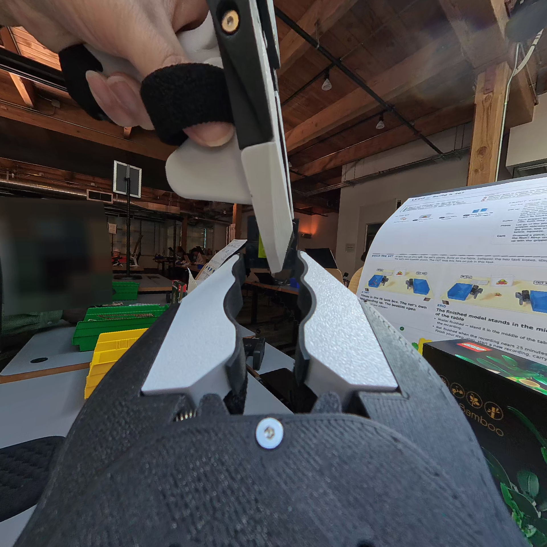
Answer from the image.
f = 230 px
Input: Estimate the camera's range to the surface at 330,362. [inches] A rough figure will do.
Output: 3
Input: Estimate depth: the surface at 534,0. [inches] A rough figure will do.
Output: 62
Input: What distance separates the surface at 23,502 from the camera in inches? A rough figure will do.
Output: 12
Input: distance from camera to the surface at 498,157 in inches? A rough figure will do.
Output: 80
